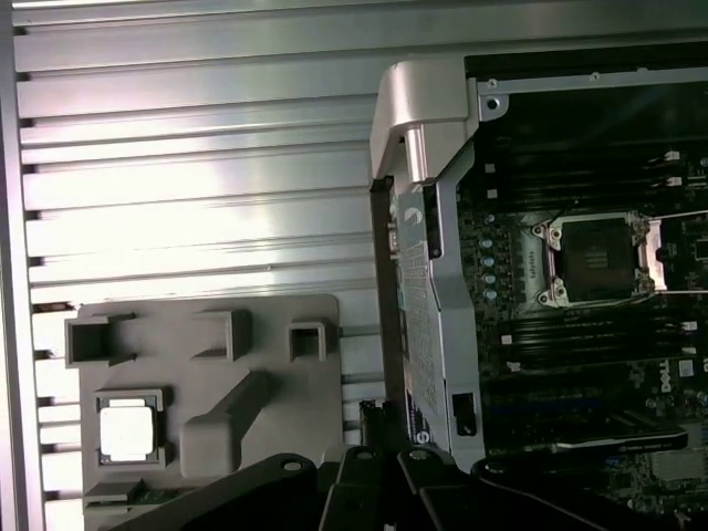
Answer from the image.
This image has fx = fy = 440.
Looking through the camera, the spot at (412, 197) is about 220 millimeters away.
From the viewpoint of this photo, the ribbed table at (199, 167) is 372 millimeters away.
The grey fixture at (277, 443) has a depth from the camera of 364 millimeters.
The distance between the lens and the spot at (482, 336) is 354 millimeters.
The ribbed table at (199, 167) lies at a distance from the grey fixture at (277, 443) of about 241 millimeters.
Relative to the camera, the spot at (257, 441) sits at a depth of 364 millimeters.
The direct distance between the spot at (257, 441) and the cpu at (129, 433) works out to 101 millimeters.
